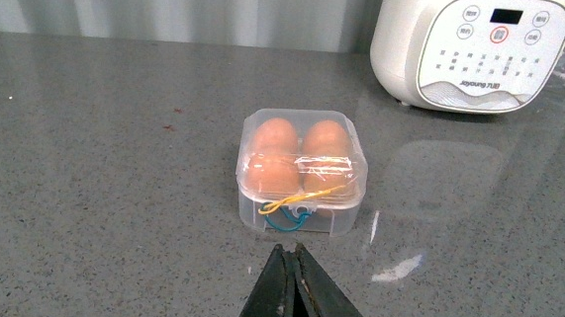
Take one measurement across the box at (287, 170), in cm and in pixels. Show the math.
Actual size ≈ 9.8 cm
Edge pixels: (237, 167), (366, 175)
Size in the image = √((366 - 237)² + (175 - 167)²) = 129 px
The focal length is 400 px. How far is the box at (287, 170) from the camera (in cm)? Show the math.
Depth = focal length × actual size / size in the image = 400 × 9.8 / 129 = 30.4 cm
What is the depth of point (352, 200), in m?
0.301
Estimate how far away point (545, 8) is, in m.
0.412
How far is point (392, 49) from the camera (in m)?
0.502
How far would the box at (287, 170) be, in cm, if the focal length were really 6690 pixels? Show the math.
Depth = focal length × actual size / size in the image = 6690 × 9.8 / 129 = 508.2 cm
